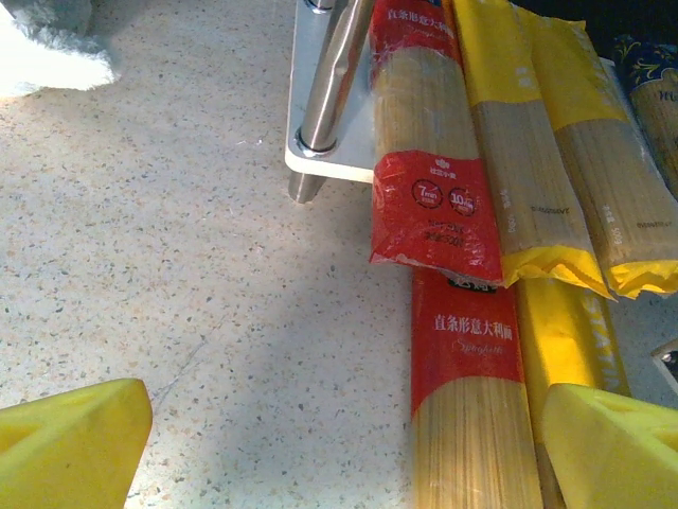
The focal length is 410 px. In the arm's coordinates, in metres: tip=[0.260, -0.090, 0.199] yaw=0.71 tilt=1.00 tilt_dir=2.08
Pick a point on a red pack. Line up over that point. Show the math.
Red pack: pixel (464, 323)
Spot straight below the gripper: (258, 449)
Gap right in the image ≈ 0.135 m
Gap up in the image ≈ 0.084 m
Image right, in the arm's axes = (cos(yaw), sin(yaw)) = (cos(0.71), sin(0.71)) = (0.758, 0.652)
Image up, in the arm's axes = (-sin(yaw), cos(yaw)) = (-0.652, 0.758)
Move = gap right * image right + gap up * image up = 0.135 * (0.758, 0.652) + 0.084 * (-0.652, 0.758) = (0.048, 0.152) m
Target = tip + move = (0.260, -0.090) + (0.048, 0.152) = (0.308, 0.062) m
Distance to move = sqrt(0.048^2 + 0.152^2) = 0.159 m
Already lined up (within 0.02 m)? 0.159 >= 0.02, so no
